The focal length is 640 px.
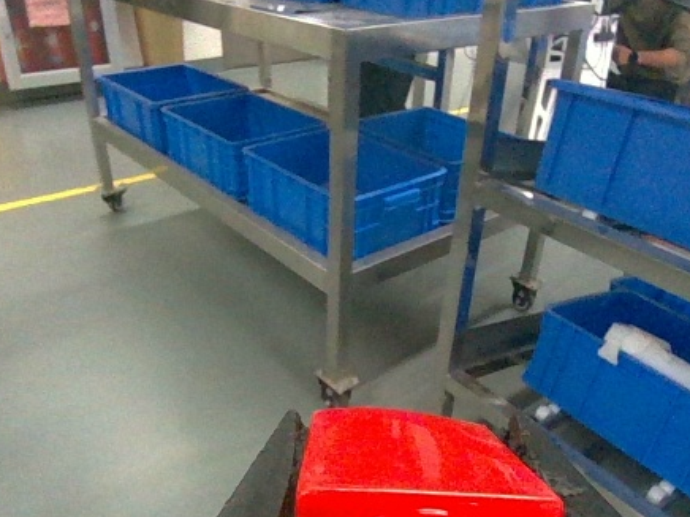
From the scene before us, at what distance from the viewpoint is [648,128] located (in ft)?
2.969

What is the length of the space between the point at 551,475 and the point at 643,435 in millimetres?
1144

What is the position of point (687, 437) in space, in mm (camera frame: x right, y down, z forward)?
(555, 291, 1017)

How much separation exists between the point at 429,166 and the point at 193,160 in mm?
711

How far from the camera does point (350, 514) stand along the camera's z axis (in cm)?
7.4

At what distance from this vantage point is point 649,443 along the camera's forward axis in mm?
1073

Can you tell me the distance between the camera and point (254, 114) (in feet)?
6.993

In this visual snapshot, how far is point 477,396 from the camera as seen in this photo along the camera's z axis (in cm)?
122.8

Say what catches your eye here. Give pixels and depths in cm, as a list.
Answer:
- glossy red block (421, 516): 7.4 cm
- steel shelf (477, 182): 109.0 cm

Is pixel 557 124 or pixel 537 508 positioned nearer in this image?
pixel 537 508

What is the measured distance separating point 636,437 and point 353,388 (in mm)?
756

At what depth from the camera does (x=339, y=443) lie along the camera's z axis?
0.088 m

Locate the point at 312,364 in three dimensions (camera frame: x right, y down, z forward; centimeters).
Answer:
(-9.1, 29.3, 172.9)

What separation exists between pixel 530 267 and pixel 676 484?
37.32 inches

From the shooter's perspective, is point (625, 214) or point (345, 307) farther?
point (345, 307)

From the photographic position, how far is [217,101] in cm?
208.5

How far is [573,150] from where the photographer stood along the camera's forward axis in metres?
1.004
